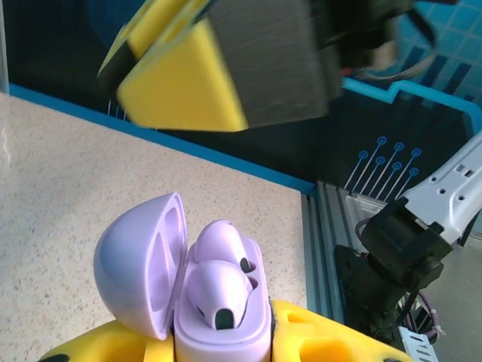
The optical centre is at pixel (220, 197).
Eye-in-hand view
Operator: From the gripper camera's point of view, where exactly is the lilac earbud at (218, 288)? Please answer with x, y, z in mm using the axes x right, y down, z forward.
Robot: (0, 18, 65)
